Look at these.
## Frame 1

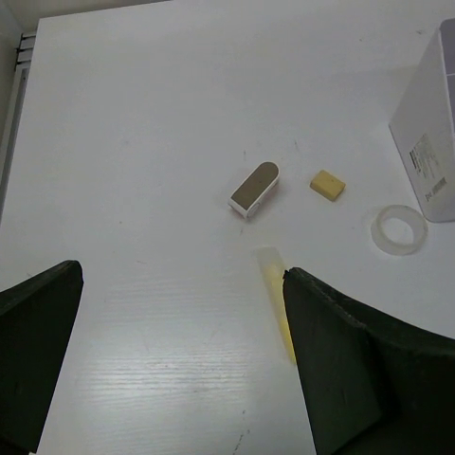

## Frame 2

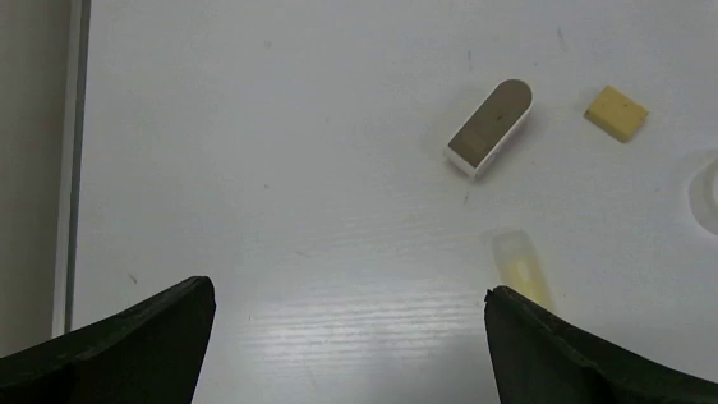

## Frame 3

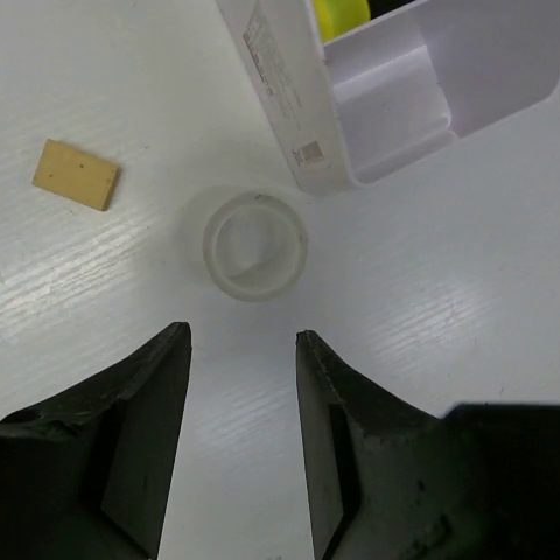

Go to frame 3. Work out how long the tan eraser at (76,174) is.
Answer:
Around 0.034 m.
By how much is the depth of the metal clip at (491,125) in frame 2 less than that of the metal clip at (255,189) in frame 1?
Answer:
0.089 m.
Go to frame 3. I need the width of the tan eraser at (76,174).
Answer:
Around 0.023 m.
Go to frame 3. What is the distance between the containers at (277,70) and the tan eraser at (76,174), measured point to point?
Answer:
Around 0.099 m.
